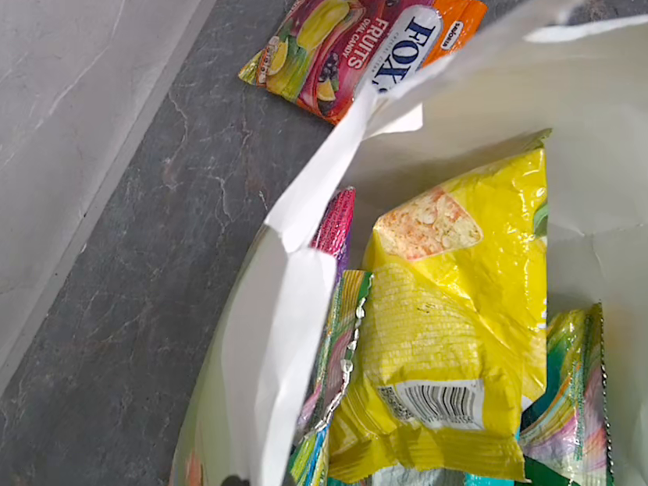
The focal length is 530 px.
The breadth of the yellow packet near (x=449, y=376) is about 53 mm.
